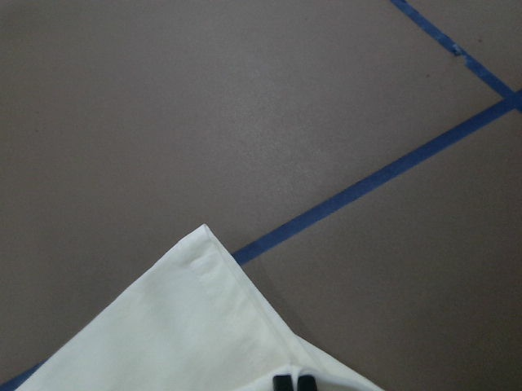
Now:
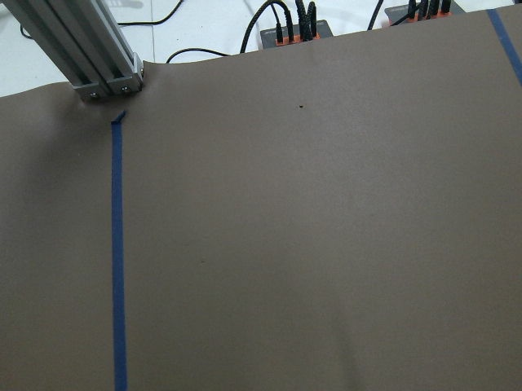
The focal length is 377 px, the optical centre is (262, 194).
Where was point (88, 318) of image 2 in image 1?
out of view
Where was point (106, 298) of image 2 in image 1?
out of view
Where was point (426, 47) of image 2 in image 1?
out of view
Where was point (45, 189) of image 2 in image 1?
out of view
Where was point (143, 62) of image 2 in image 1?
out of view
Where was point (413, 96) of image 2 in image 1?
out of view
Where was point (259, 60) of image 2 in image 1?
out of view
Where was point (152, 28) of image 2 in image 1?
out of view
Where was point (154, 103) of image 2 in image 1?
out of view
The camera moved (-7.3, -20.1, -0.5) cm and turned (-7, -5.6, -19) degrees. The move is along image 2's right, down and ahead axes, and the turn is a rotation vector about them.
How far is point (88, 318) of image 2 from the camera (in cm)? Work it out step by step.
In image 1: out of view, so can't triangulate
Depth ≈ 31.3 cm
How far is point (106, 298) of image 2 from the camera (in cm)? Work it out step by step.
In image 1: out of view, so can't triangulate
Depth ≈ 31.8 cm
